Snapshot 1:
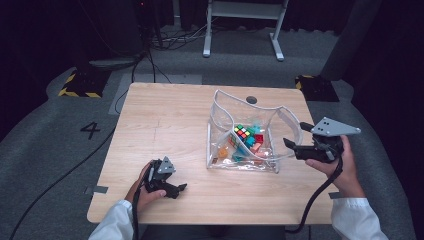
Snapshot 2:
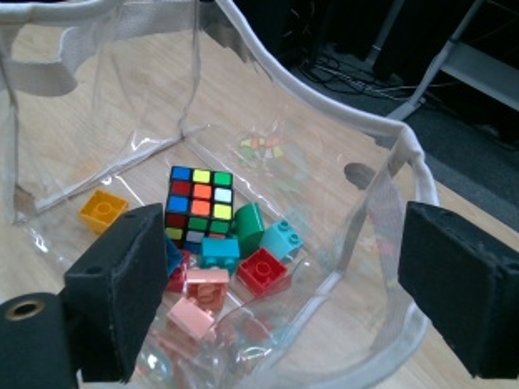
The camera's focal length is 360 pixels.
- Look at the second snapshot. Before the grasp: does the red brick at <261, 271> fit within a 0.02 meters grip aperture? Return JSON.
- {"result": false}
